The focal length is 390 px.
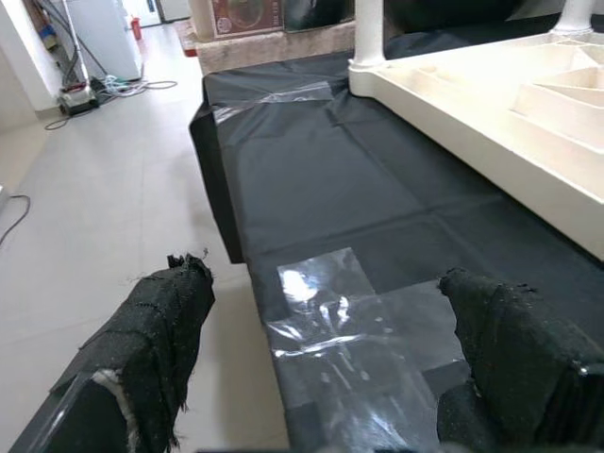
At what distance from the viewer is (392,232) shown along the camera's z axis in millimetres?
293

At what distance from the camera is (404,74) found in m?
0.54

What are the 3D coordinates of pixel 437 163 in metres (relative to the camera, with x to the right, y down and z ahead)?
(0.129, -0.062, 0.375)

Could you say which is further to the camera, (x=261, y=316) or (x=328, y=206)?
(x=328, y=206)

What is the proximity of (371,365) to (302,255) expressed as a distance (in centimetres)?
10.3

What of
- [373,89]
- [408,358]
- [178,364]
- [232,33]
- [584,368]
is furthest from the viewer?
[232,33]

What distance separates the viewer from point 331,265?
27.0 cm

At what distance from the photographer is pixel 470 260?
0.851 feet

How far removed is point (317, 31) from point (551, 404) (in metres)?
1.14

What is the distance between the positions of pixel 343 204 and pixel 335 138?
5.44 inches

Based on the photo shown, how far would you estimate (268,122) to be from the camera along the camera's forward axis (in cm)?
50.3

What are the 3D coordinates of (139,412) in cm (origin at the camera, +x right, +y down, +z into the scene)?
(-2.9, 3.2, 6.7)

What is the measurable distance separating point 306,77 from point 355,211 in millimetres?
414

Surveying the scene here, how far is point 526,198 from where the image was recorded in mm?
306

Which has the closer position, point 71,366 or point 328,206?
point 71,366

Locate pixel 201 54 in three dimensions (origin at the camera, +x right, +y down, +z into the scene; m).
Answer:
(-0.271, -0.451, 0.998)

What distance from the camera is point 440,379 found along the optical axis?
0.634 feet

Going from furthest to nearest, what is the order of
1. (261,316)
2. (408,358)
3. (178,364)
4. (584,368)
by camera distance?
(261,316), (408,358), (178,364), (584,368)

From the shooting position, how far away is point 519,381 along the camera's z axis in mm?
72

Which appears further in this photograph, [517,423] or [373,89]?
[373,89]

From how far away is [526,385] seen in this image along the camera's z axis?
70mm

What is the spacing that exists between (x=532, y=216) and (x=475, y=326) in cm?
24.9

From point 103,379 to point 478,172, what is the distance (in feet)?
1.19
